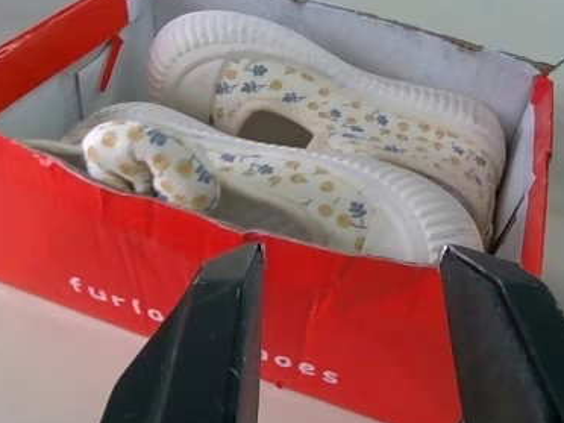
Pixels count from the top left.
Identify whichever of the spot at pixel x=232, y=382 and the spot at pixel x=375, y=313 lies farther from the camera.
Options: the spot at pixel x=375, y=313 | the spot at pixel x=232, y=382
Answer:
the spot at pixel x=375, y=313
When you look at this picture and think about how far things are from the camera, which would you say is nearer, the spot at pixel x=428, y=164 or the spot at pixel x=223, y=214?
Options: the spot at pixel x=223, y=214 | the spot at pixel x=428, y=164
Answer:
the spot at pixel x=223, y=214
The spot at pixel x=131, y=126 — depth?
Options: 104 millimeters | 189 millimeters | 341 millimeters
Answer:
189 millimeters
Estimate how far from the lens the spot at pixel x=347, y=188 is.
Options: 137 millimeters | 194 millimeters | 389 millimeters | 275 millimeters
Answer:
194 millimeters
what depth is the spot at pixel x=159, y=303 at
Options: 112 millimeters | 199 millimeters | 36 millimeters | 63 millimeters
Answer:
199 millimeters
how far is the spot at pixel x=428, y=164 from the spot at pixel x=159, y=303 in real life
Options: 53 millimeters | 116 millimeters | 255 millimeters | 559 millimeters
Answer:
116 millimeters
